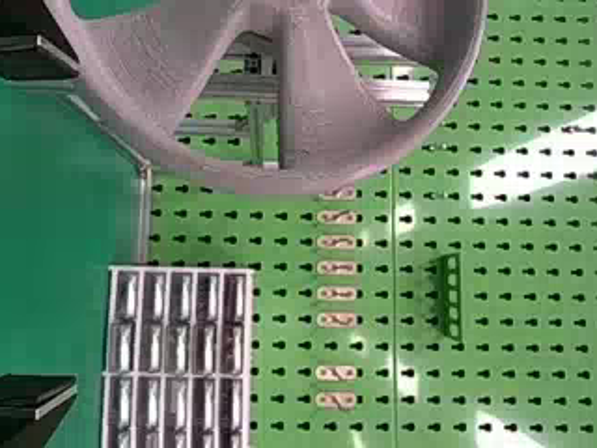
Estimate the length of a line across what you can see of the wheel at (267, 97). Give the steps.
True size ≈ 22.6 cm
Edge pixels: (83, 97), (458, 97)
Size in pixels = 458 - 83 = 375 px
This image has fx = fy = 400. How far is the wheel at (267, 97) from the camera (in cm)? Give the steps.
Depth = focal length * true size / size in pixels = 400 * 22.6 / 375 = 24.1 cm
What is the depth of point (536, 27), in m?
0.855
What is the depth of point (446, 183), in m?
0.805
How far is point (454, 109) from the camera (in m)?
0.825
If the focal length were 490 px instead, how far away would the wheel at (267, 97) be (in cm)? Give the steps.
Depth = focal length * true size / size in pixels = 490 * 22.6 / 375 = 29.5 cm
